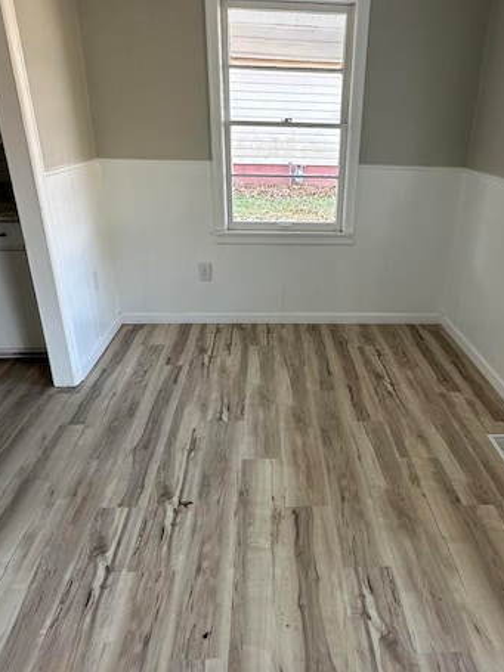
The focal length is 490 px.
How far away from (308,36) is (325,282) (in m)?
1.55

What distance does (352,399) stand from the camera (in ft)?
8.67

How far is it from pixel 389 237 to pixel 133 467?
2.31m

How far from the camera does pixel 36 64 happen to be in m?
2.48

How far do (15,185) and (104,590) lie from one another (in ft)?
6.09

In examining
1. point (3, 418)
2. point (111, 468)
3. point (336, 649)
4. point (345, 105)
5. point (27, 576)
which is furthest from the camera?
point (345, 105)

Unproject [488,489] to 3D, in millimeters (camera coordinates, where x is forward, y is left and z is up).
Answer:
(1960, -1006, -651)

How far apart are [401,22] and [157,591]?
3.25 m

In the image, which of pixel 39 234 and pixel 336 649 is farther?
pixel 39 234

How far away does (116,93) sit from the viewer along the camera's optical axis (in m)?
3.14

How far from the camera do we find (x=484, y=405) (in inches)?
100

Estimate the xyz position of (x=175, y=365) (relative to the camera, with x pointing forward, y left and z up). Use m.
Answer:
(3.05, 0.45, -0.19)

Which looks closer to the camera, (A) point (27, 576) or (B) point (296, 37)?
(A) point (27, 576)

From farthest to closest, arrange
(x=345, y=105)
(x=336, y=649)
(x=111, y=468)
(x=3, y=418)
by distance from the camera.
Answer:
(x=345, y=105), (x=3, y=418), (x=111, y=468), (x=336, y=649)

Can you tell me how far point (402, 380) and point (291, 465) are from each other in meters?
1.04

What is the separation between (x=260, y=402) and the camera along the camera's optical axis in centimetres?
263

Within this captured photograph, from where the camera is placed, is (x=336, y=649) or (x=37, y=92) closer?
(x=336, y=649)

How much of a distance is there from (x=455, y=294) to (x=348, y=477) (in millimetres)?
1883

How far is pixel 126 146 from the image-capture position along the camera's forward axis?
3.26 meters

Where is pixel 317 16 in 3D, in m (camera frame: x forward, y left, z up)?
(2.98, -0.41, 1.92)

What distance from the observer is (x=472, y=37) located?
2.92 metres

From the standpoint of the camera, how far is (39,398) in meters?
2.75

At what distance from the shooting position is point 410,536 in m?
1.75
